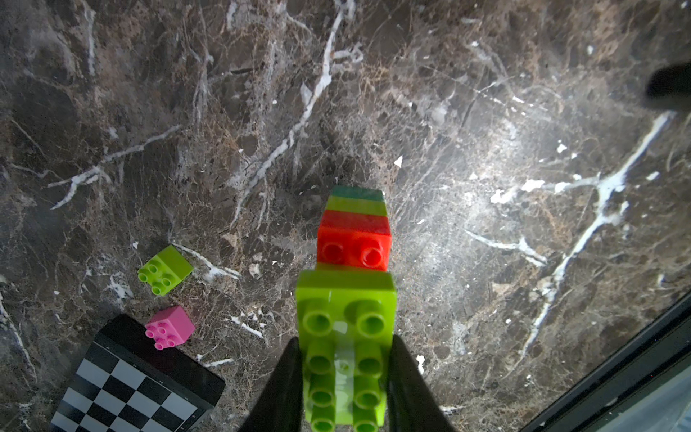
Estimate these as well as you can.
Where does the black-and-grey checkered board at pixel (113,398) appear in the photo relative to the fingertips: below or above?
The black-and-grey checkered board at pixel (113,398) appears below the fingertips in the photo.
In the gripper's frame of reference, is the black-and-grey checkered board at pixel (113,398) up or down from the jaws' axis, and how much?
Roughly 8.8 in down.
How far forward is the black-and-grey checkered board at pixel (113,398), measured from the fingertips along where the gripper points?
Something like 3.8 in.
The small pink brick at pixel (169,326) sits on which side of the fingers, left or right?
The small pink brick at pixel (169,326)? left.
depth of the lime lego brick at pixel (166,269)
8.7 in.
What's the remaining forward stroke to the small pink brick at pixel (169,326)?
I'd say 4.2 in.
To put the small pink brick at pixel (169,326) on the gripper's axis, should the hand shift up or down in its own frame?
You'd move down.
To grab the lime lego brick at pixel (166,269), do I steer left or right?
The answer is left.
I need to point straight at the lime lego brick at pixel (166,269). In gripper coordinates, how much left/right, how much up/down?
Move the gripper 6.2 in left and 2.2 in down.
